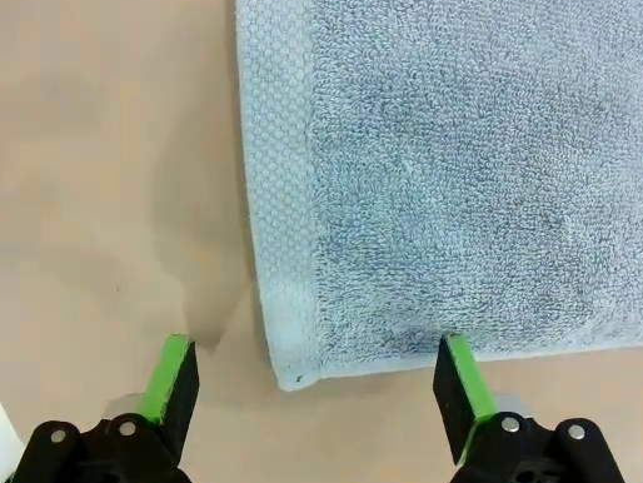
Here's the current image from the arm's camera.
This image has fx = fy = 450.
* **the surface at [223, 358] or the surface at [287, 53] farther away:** surface at [223, 358]
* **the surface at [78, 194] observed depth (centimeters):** 12.8
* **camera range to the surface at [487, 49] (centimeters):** 11.2
